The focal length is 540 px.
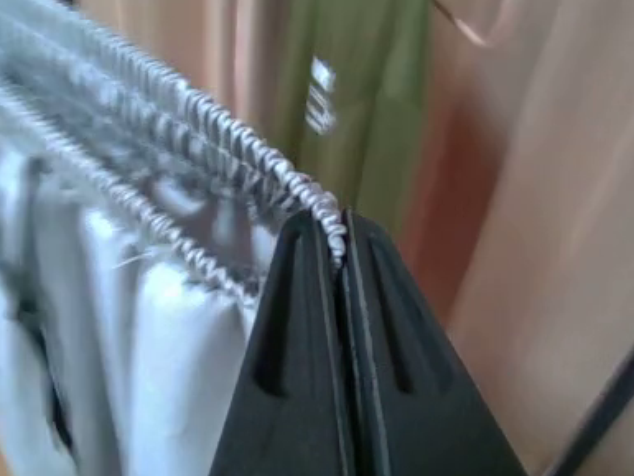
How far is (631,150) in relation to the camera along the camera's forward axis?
54.5 centimetres

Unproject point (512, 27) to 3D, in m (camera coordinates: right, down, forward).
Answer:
(0.190, -0.204, 0.529)

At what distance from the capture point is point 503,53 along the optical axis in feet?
1.787

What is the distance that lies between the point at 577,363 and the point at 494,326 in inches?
4.34

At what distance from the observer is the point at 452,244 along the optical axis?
0.692m

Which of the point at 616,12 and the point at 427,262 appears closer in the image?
the point at 616,12

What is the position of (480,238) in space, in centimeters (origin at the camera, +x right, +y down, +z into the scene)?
(20.1, 0.0, 66.8)

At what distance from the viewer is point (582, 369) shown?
2.308ft

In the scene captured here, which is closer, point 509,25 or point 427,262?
point 509,25

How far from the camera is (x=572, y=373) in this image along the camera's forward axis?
2.335ft

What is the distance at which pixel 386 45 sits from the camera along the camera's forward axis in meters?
0.573

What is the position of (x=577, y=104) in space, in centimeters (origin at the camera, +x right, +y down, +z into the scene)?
(25.9, -13.3, 54.4)

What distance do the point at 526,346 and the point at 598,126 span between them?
31.7cm

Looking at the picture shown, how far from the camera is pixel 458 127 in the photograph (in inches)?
23.88

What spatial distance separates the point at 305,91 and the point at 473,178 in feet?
0.738

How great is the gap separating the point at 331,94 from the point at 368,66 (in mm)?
52

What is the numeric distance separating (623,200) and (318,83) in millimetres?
353

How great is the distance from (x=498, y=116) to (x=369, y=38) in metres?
0.160

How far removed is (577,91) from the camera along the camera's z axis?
53.7 centimetres

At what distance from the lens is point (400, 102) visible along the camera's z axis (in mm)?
585

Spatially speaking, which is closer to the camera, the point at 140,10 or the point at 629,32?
the point at 629,32
